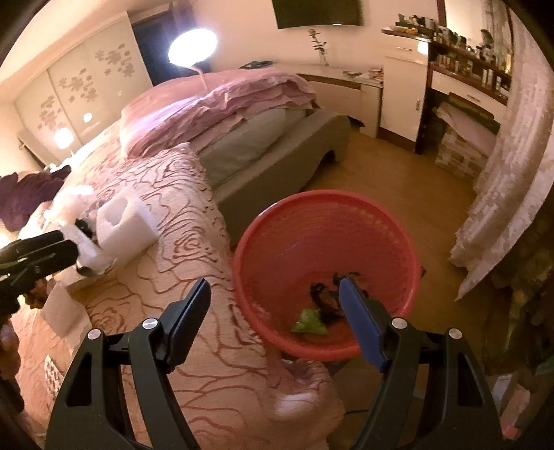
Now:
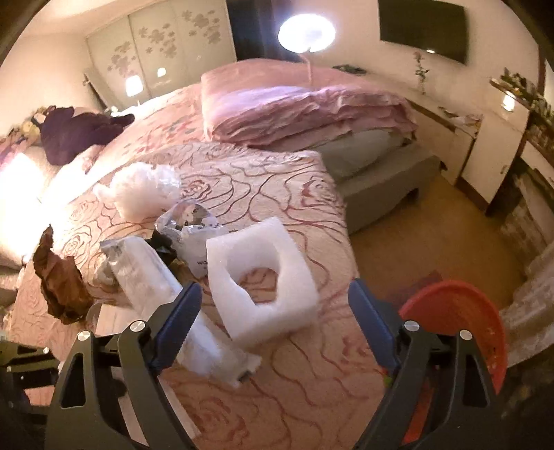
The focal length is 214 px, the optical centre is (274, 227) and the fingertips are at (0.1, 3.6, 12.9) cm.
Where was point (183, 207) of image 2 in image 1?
[94, 205]
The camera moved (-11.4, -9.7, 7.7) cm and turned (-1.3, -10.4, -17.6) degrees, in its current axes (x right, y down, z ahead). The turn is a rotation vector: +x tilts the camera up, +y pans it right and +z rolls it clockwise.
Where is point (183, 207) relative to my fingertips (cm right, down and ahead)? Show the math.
In image 1: (94, 205)
Lens distortion: too large to triangulate
Depth ≈ 21.2 cm
Right of the camera ≈ -9.7 cm
Down from the camera ≈ -2.2 cm
Offset = (right, down, depth) - fingertips = (-9.7, -2.2, 21.2) - (0.1, 3.6, 12.9) = (-9.8, -5.8, 8.3) cm
Is that point where the fingertips would close? no
